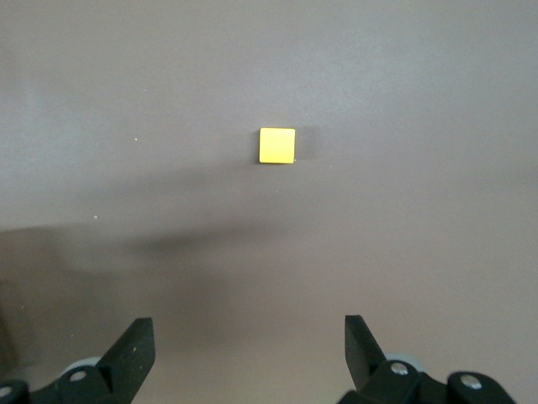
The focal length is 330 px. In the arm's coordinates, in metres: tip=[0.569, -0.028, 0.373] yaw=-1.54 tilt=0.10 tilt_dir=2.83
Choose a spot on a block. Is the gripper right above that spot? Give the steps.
Block: pixel (277, 140)
Where the gripper would land: (270, 190)
Gap right in the image ≈ 0.014 m
Gap up in the image ≈ 0.082 m
Image right, in the arm's axes = (cos(yaw), sin(yaw)) = (cos(-1.54), sin(-1.54)) = (0.031, -1.000)
Image up, in the arm's axes = (-sin(yaw), cos(yaw)) = (1.000, 0.031)
Move = gap right * image right + gap up * image up = 0.014 * (0.031, -1.000) + 0.082 * (1.000, 0.031) = (0.082, -0.011) m
Target = tip + move = (0.569, -0.028) + (0.082, -0.011) = (0.651, -0.039) m
Distance to move = sqrt(0.082^2 + (-0.011)^2) = 0.083 m
Lined up (within 0.02 m)? 0.083 >= 0.02, so no
